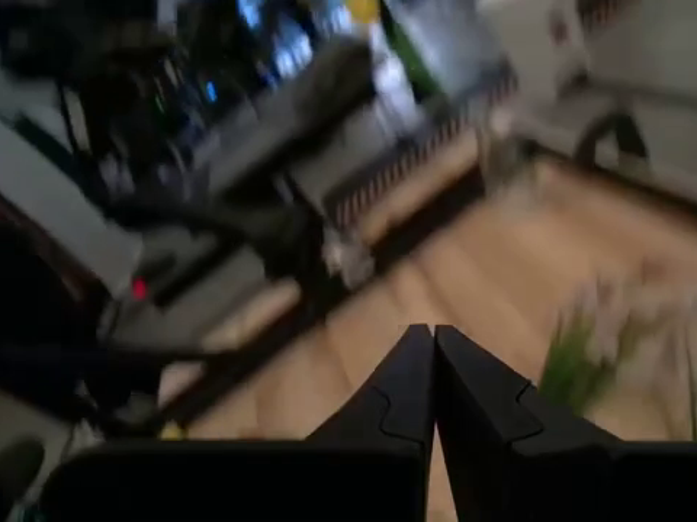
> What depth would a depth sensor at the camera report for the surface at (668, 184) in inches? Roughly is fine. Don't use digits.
eighteen inches
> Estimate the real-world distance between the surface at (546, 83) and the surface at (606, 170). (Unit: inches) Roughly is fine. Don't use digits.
eighty-four inches
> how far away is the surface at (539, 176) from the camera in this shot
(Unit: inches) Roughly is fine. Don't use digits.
twenty-four inches
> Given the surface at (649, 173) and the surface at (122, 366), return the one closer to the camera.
the surface at (649, 173)
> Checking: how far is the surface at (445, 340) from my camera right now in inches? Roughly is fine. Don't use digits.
four inches
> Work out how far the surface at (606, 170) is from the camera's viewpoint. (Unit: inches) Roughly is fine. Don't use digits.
twenty-one inches
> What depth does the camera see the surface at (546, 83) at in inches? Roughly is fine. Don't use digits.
ninety-three inches
